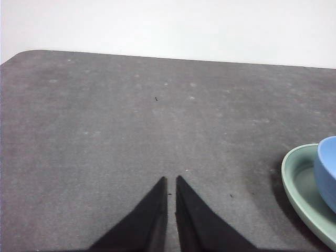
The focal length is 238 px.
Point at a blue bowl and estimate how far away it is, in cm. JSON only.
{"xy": [327, 170], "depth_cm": 24.0}
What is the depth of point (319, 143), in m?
0.280
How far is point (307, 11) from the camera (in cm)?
68.4
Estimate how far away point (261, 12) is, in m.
0.672
